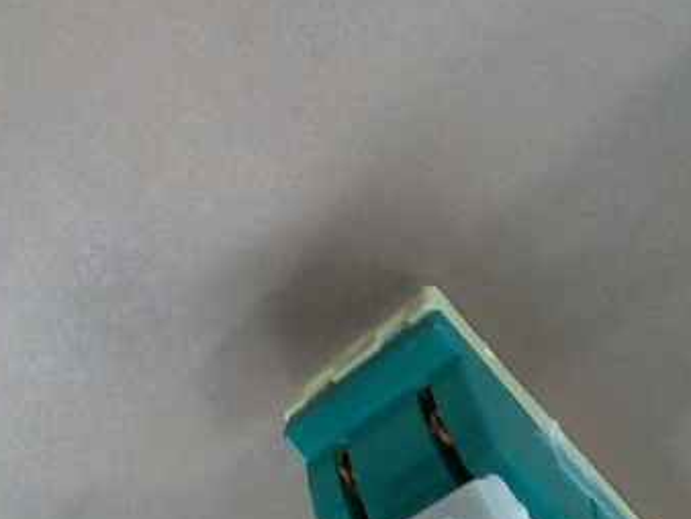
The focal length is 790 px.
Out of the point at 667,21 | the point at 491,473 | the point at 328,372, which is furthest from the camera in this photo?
the point at 328,372

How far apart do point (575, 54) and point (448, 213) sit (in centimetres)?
4.1

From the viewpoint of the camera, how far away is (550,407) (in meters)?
0.188

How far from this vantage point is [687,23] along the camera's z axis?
0.165m

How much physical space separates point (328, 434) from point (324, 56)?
0.268 feet

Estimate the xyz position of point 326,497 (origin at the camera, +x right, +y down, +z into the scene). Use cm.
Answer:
(-0.4, 4.9, 16.0)

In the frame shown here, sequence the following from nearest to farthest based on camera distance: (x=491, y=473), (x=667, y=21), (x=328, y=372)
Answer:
1. (x=491, y=473)
2. (x=667, y=21)
3. (x=328, y=372)

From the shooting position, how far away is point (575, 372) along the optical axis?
185 mm

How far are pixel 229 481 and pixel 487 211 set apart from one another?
94 mm

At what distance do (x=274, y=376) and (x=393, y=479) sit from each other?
0.165ft

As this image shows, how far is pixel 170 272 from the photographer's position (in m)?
0.188

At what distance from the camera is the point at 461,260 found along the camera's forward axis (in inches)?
7.13

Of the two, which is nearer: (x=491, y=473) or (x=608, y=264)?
(x=491, y=473)

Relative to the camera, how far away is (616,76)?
0.553ft

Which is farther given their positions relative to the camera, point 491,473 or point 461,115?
point 461,115

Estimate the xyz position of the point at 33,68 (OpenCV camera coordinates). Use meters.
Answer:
(-0.072, -0.044, 0.179)

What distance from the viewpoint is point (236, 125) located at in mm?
178

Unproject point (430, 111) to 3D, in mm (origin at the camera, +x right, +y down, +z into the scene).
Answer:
(18, -32, 174)

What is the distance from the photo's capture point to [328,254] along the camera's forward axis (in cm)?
18.3

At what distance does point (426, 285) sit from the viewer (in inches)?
7.21

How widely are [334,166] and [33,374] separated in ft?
0.313

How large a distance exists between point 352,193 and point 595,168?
5.2 cm

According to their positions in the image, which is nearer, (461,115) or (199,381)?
(461,115)
